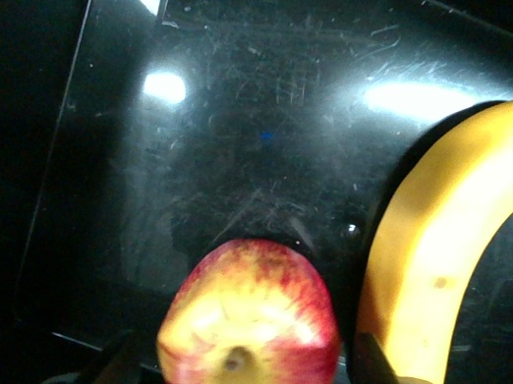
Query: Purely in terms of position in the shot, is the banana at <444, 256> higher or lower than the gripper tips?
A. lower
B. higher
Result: B
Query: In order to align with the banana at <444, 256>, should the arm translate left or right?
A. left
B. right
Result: B
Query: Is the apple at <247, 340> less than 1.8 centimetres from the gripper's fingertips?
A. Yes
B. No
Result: B
